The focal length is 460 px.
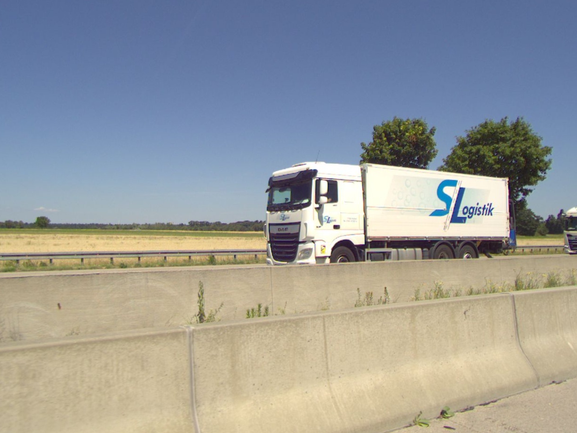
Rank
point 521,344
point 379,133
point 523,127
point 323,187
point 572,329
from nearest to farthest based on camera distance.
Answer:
point 521,344 < point 572,329 < point 323,187 < point 379,133 < point 523,127

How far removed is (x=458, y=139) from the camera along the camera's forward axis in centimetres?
4506

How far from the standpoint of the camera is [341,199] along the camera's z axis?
15034 millimetres

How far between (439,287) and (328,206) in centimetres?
796

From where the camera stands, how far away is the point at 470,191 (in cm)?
1826

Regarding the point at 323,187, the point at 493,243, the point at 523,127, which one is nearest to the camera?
the point at 323,187

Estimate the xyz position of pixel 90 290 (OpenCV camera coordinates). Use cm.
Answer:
(-201, 72, 447)

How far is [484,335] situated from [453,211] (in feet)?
45.5

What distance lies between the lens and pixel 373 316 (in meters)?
3.71

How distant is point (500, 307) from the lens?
4.76m

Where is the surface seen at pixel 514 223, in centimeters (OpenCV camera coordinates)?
(924, 27, 2012)

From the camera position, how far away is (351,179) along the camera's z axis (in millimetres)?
14794

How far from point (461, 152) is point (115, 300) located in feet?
141

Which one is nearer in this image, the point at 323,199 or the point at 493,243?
the point at 323,199

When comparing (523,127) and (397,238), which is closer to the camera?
(397,238)

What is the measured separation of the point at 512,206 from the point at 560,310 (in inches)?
623

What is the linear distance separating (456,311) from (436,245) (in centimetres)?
1340

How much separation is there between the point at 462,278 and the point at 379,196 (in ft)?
24.7

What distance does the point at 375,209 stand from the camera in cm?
1538

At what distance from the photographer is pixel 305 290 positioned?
20.1 feet

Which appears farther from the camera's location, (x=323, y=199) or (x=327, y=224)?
(x=323, y=199)

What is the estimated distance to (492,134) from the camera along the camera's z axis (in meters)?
44.8

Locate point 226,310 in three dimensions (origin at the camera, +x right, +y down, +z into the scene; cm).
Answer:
(-74, 106, 538)
